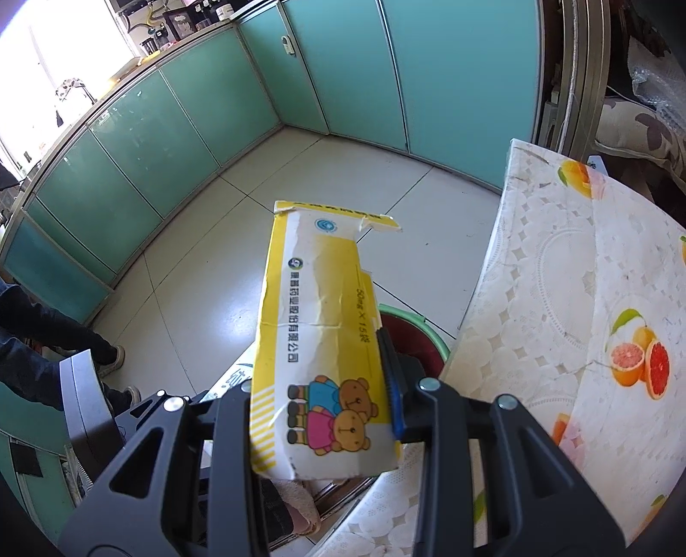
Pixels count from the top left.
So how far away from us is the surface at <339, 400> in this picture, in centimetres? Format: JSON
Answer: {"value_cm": 7.5}
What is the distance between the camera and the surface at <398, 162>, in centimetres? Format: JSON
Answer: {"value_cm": 89.3}
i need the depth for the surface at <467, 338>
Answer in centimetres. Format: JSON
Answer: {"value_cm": 12.7}
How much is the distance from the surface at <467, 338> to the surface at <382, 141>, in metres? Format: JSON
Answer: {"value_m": 0.948}
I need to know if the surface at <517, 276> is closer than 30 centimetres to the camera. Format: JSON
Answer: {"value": true}
